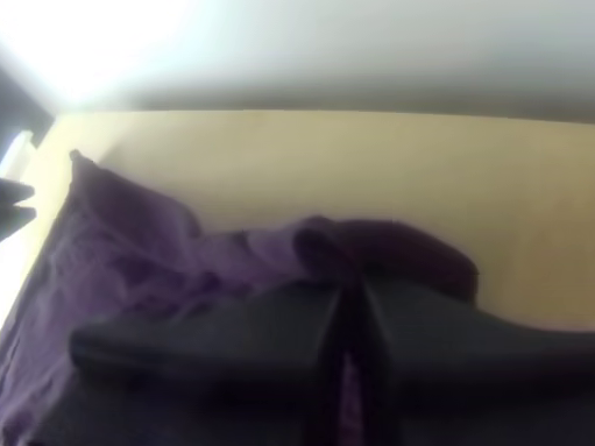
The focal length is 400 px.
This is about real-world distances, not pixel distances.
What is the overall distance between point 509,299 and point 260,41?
1.260 feet

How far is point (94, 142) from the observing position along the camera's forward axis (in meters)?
0.51

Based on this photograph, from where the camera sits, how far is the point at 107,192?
0.36m

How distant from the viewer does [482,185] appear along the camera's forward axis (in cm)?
21.2

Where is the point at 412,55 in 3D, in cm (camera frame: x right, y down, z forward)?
(10.9, -16.0, 34.8)

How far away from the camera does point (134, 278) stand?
0.30 m

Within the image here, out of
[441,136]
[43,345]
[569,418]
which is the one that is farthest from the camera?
[43,345]

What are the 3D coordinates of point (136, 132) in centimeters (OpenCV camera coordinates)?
(-19.9, -10.4, 45.3)

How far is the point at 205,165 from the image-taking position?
348 mm

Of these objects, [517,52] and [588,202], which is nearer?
[588,202]

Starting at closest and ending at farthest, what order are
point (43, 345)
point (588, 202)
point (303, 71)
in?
point (588, 202) → point (43, 345) → point (303, 71)

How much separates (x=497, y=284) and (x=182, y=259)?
0.21 m

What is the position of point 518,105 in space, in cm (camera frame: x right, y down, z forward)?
(21.6, -11.2, 33.7)

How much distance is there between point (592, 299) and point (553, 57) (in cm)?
22.8

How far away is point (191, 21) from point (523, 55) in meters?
0.39

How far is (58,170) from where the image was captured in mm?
545

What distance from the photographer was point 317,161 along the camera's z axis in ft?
0.93

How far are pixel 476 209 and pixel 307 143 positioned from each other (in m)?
0.14

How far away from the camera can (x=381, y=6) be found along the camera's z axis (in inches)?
12.28

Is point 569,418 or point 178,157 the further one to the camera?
point 178,157

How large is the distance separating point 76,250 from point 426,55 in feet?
1.32

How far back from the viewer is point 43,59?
2.612 ft
